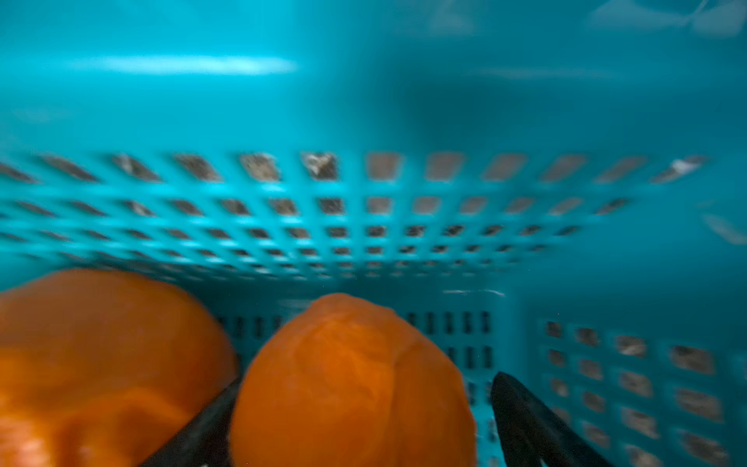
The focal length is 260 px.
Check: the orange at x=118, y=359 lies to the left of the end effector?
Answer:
Yes.
